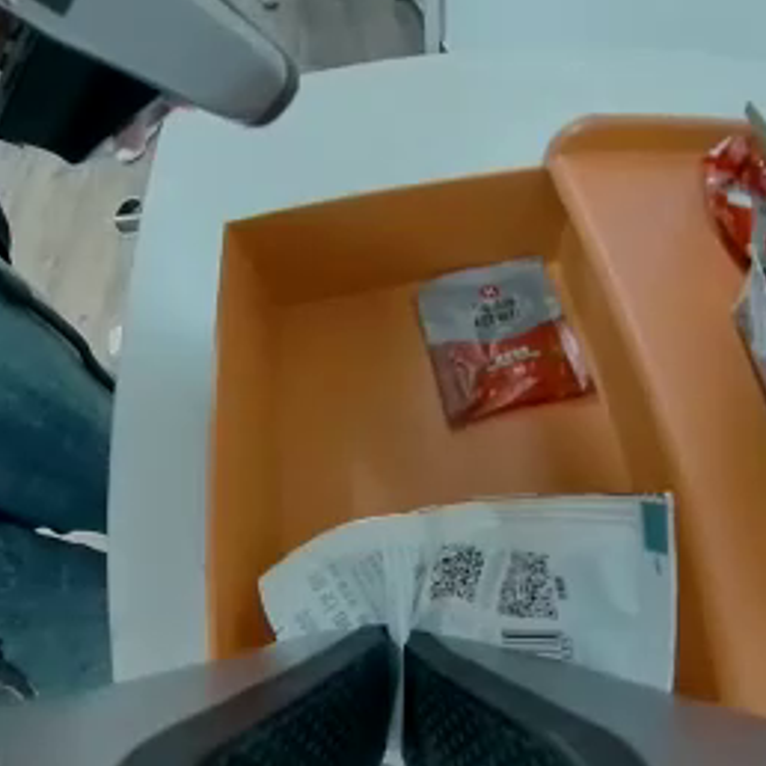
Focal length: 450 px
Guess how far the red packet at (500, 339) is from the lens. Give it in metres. About 0.182 metres.
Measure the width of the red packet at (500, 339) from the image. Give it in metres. Approximately 0.059 metres.
